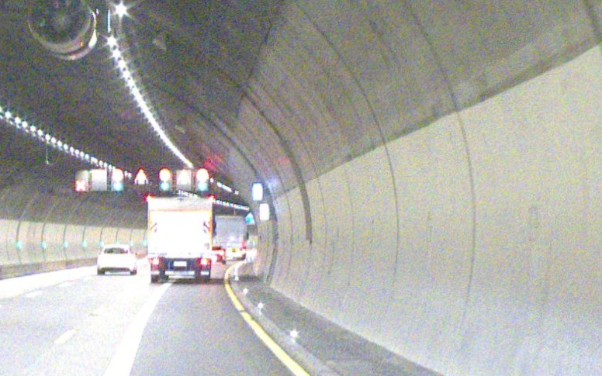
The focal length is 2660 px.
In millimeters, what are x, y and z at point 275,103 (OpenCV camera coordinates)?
(-625, -2096, 66449)

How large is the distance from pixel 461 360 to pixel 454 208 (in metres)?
4.08

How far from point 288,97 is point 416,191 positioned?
2304cm

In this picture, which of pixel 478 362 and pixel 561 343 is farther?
pixel 478 362

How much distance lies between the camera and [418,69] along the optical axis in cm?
3446

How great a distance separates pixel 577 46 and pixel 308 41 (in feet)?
80.8

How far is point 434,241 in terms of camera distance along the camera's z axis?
37675 mm

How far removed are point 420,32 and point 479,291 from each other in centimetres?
338

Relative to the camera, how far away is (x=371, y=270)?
1982 inches

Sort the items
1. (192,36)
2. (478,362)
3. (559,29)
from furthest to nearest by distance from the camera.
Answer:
(192,36) > (478,362) > (559,29)

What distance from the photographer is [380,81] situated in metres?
39.8

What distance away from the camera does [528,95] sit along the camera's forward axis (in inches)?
1008

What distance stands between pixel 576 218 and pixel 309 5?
1825cm

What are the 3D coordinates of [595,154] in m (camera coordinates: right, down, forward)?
(2.47, -0.28, 22.47)

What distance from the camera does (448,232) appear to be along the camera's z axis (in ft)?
116

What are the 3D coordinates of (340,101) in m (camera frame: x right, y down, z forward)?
(0.73, -1.59, 49.64)

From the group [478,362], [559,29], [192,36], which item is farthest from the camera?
[192,36]

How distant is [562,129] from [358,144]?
26.2 m

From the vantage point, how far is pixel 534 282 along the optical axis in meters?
26.2

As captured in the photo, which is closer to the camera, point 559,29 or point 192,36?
point 559,29

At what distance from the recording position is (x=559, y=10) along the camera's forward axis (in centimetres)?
2230

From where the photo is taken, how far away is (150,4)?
212 feet
